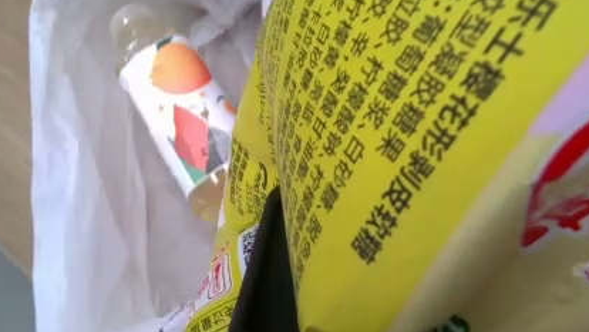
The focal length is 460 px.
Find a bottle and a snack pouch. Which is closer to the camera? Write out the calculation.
Bottle: at (181, 100), depth ≈ 33.9 cm
Snack pouch: at (484, 120), depth ≈ 5.2 cm
Depths: 5.2 < 33.9
Closer to the camera: snack pouch
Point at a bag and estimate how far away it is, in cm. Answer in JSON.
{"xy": [121, 235], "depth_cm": 32.3}
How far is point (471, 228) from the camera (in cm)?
5.4
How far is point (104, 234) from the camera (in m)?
0.315
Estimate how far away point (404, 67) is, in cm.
6.0
